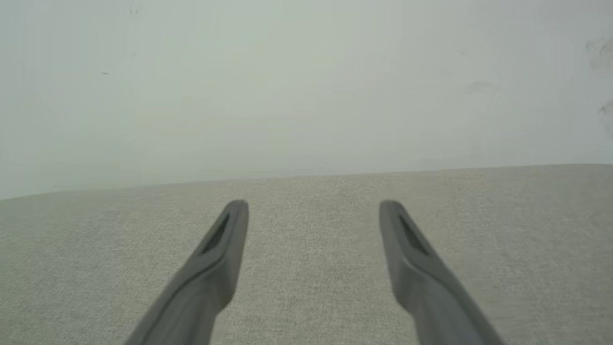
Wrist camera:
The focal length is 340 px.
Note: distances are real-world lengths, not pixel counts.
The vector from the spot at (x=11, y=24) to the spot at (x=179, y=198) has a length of 51.1cm.
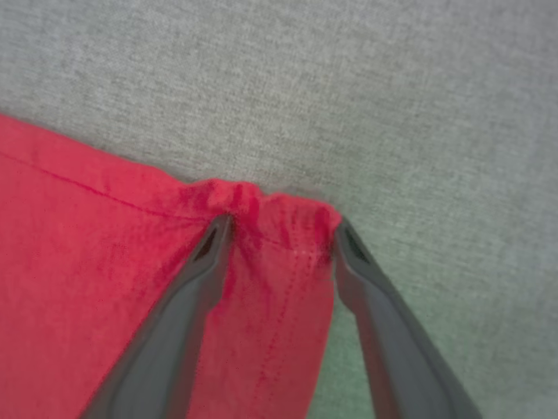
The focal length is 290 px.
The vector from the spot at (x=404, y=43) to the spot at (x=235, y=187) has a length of 7.5cm.
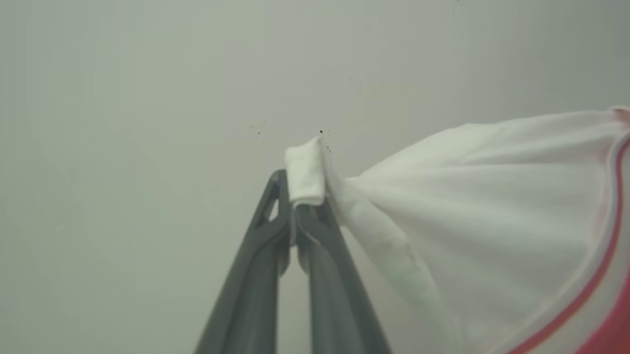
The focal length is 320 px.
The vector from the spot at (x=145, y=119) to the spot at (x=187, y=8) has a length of 14.5cm.
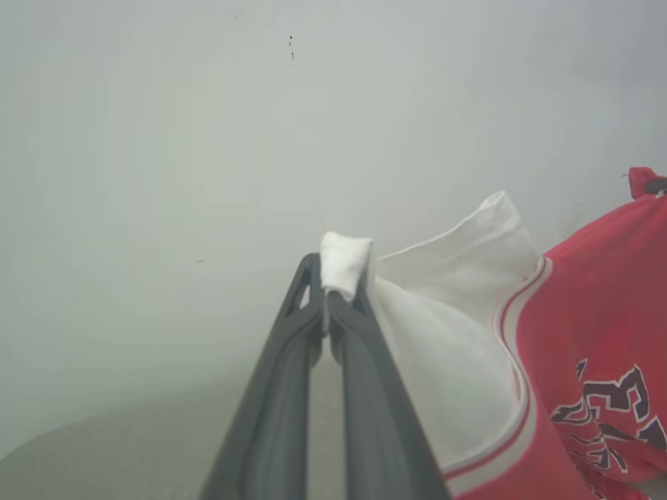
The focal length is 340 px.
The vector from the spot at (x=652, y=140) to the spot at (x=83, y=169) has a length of 117.1cm.
